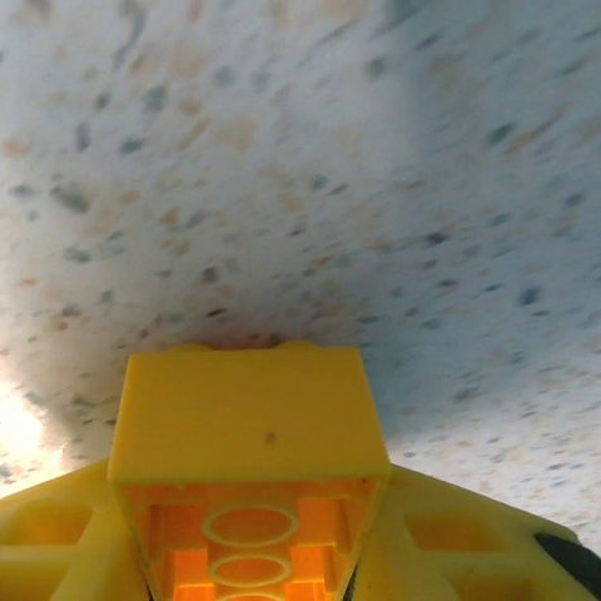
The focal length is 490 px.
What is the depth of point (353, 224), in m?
0.065
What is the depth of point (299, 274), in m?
0.069
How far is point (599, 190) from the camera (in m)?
0.066
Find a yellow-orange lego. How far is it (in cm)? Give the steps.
Pixel: (249, 466)
Edge pixels: (109, 472), (388, 472)
Span in pixels = 388 - 109 = 279 px
True span ≈ 3.2 cm
Depth = focal length · true span / span in pixels = 490 · 3.2 / 279 = 5.6 cm
